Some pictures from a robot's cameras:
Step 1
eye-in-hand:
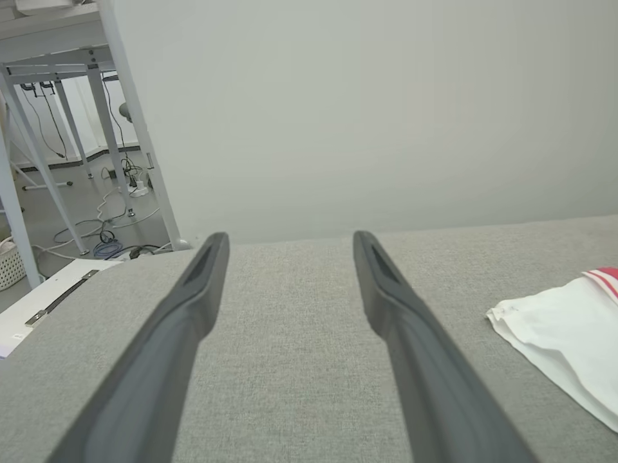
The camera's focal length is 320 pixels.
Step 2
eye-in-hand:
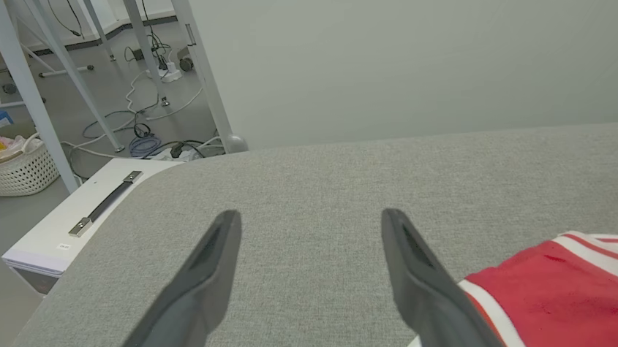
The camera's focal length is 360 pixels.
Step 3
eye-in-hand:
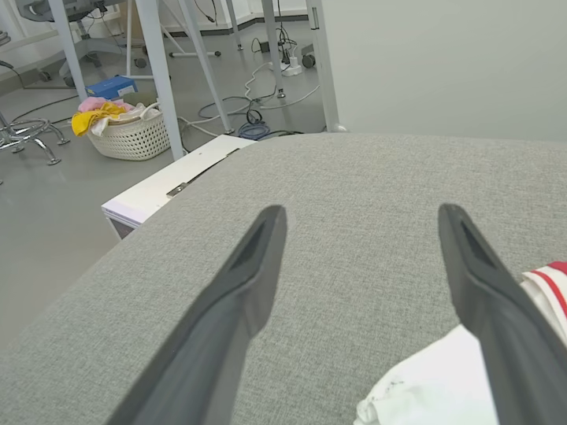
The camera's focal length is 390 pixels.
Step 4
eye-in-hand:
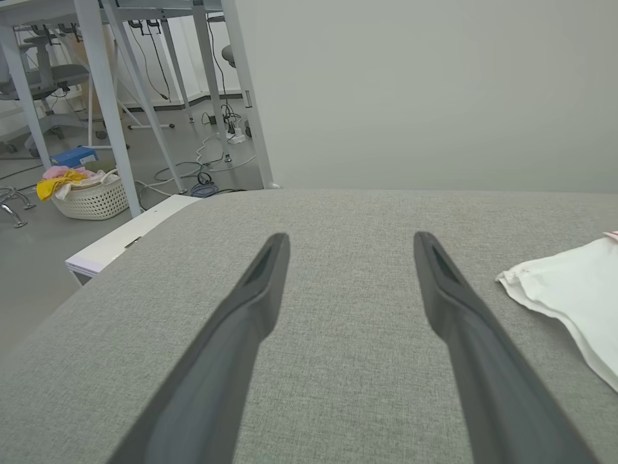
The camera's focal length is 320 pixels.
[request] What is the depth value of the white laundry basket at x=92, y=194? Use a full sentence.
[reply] From where the picture was taken, the white laundry basket at x=92, y=194 is about 1190 mm away.
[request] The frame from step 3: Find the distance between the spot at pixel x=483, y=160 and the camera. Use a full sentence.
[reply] Looking through the camera, the spot at pixel x=483, y=160 is about 326 mm away.
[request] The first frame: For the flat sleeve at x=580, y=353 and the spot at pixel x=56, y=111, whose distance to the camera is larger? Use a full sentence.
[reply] When the flat sleeve at x=580, y=353 and the spot at pixel x=56, y=111 are compared by camera distance, the farther is the spot at pixel x=56, y=111.
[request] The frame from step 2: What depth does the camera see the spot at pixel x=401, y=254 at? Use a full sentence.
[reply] From the lens, the spot at pixel x=401, y=254 is about 86 mm away.
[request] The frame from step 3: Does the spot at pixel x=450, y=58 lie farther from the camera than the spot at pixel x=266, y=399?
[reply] yes
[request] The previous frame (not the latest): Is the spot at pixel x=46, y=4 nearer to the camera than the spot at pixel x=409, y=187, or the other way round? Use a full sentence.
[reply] Of the spot at pixel x=409, y=187 and the spot at pixel x=46, y=4, nearest the camera position is the spot at pixel x=409, y=187.
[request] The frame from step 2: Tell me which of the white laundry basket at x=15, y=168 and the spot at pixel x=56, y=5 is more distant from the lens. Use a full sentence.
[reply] Depth comparison of the white laundry basket at x=15, y=168 and the spot at pixel x=56, y=5: the farther is the spot at pixel x=56, y=5.
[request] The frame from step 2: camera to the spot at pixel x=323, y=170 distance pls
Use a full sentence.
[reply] The distance from the camera to the spot at pixel x=323, y=170 is 367 mm.
